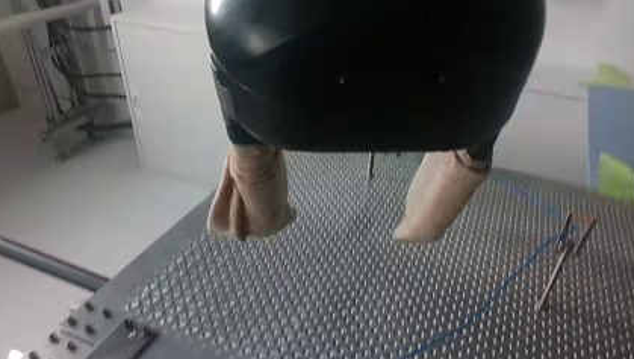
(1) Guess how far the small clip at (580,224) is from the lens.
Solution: 631 mm
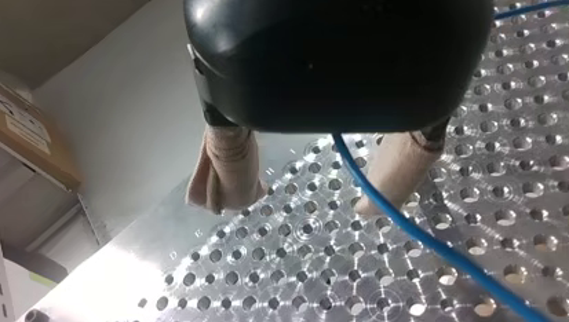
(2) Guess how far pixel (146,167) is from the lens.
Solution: 1434 mm
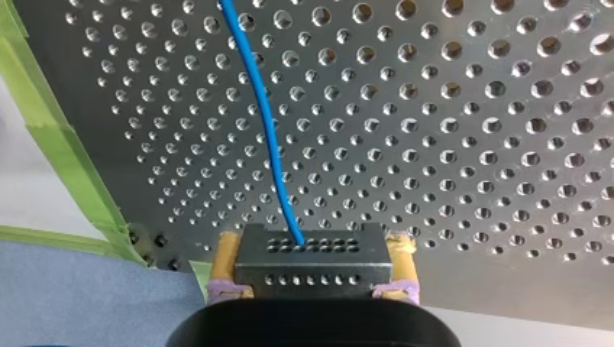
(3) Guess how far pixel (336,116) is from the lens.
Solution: 242 mm
